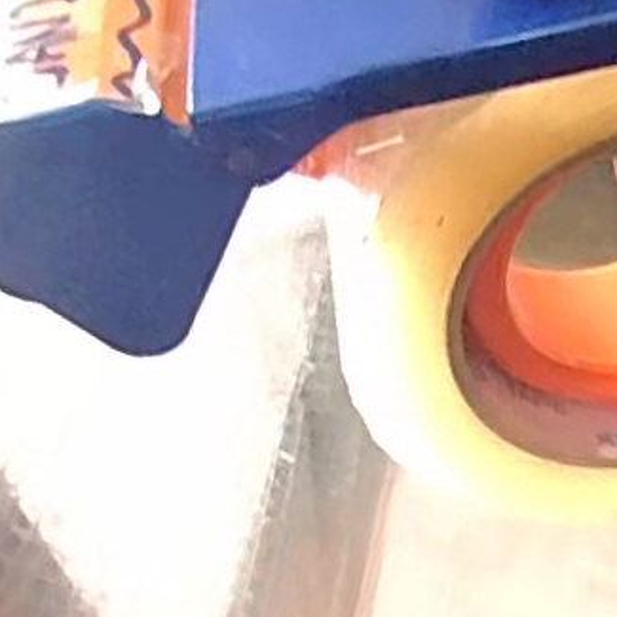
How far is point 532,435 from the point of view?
0.20 meters

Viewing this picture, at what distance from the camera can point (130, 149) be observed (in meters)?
0.14

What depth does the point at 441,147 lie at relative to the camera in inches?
6.05

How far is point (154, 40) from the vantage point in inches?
6.12

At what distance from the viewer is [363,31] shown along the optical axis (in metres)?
0.16

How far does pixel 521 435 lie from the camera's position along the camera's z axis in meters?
0.20

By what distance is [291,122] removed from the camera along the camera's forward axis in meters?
0.14

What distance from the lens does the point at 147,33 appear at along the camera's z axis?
156mm

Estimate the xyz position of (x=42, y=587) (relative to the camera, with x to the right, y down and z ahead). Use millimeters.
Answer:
(-85, 91, 367)

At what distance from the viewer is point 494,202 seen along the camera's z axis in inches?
6.33
